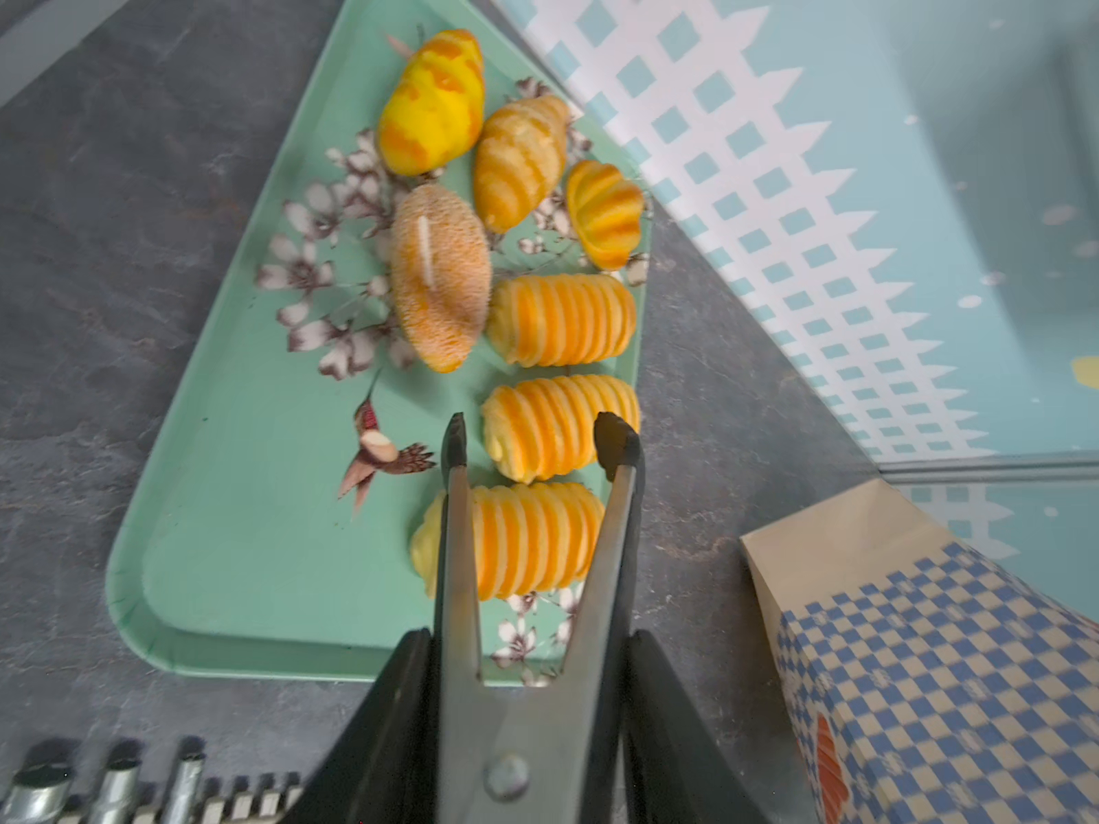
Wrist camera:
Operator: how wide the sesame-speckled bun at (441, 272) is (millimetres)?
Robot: 60mm.
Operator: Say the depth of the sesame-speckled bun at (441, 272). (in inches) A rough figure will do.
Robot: 11in.
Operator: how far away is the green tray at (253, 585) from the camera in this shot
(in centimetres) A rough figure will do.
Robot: 23cm.
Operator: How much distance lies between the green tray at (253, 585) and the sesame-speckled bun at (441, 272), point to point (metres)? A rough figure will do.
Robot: 0.19m.
